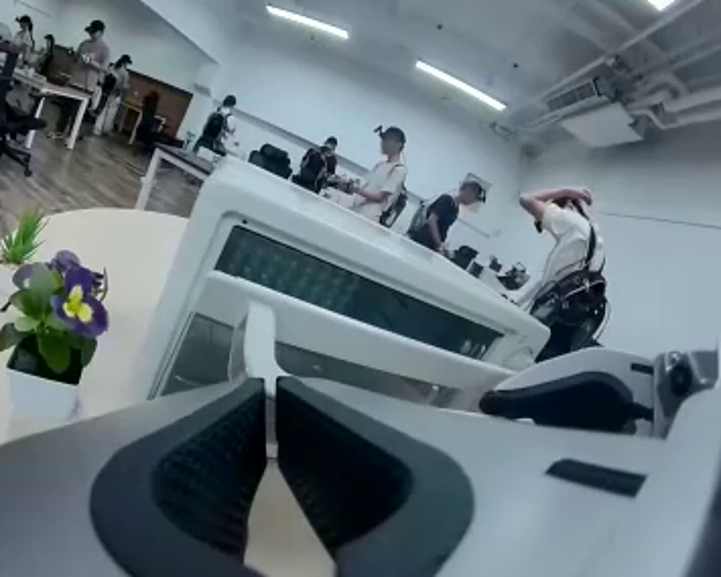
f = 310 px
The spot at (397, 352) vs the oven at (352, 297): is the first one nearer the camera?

yes

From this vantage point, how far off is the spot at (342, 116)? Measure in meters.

Close to 4.388 m.

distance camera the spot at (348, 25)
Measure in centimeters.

I'd say 364.2 cm.

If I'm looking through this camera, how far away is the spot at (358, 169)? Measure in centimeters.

Approximately 462.0 cm.

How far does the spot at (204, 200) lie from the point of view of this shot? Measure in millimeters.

169 mm from the camera.

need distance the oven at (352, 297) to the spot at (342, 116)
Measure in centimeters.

approx 493.0 cm

